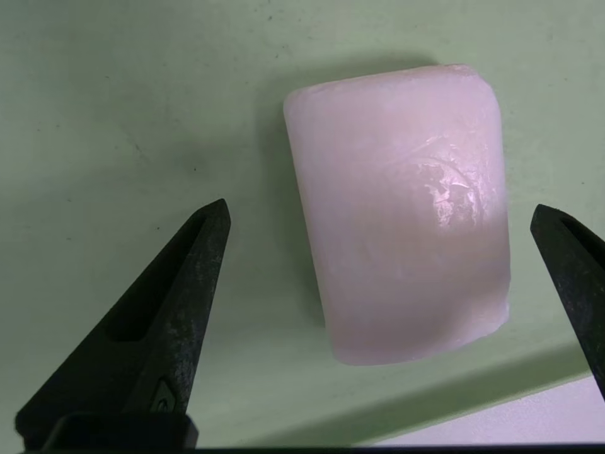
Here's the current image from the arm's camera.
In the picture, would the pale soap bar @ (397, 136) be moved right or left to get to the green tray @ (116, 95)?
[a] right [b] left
[b]
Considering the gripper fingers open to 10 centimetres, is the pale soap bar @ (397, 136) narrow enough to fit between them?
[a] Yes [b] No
[a]
